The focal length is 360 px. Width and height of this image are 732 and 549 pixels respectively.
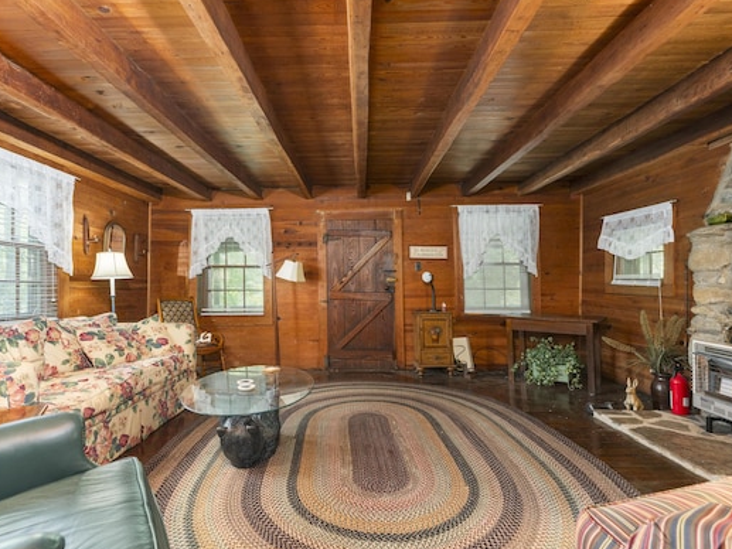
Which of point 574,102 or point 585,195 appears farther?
point 585,195

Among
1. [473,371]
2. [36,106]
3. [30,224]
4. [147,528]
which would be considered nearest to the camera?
[147,528]

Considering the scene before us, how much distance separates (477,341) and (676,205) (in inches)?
90.6

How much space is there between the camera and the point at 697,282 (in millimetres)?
2762

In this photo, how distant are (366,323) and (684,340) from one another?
3030 millimetres

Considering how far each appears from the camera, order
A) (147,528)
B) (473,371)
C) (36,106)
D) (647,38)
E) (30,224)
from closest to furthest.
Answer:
(147,528) → (647,38) → (36,106) → (30,224) → (473,371)

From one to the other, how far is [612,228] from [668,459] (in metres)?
2.42

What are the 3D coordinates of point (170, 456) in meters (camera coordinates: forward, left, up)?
(2.24, 1.22, -1.14)

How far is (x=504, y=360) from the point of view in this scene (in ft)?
14.5

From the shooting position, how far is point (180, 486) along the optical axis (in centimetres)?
191

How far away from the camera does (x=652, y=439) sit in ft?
7.72

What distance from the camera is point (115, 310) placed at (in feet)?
12.3

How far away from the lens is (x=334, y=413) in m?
2.91

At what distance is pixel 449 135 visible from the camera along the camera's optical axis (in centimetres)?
254

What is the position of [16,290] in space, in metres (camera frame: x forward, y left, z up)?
(2.80, 2.71, -0.13)

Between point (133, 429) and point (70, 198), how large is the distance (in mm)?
2112

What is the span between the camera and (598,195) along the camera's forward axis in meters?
4.13

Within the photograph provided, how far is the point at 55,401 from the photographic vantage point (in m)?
2.00

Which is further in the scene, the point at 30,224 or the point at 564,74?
the point at 30,224

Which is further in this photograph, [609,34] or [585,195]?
[585,195]

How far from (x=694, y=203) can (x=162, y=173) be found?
4517 millimetres

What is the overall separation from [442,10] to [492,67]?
1.10 ft

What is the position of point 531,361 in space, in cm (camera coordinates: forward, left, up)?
(390, -178, -95)
